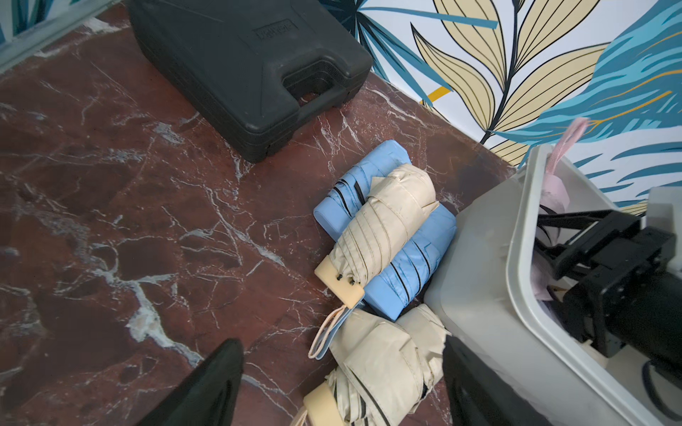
**Question:** how about pixel (63, 248), is it farther than 8 centimeters from the camera
**Answer:** yes

**Question:** how about pixel (211, 167), is it farther than 35 centimeters from the camera
**Answer:** no

**Question:** how about pixel (558, 394), is it farther than 50 centimeters from the camera
**Answer:** no

**Question:** how about pixel (355, 34), is it farther than 23 centimeters from the camera
**Answer:** yes

**Question:** how about pixel (327, 305), is it farther than 40 centimeters from the camera
**Answer:** no

**Question:** how about pixel (396, 296), is it farther than 60 centimeters from the camera
**Answer:** no

**Question:** Can you tell how far pixel (98, 80) is from the camera? (in cm)
**Answer:** approximately 25.9 centimeters

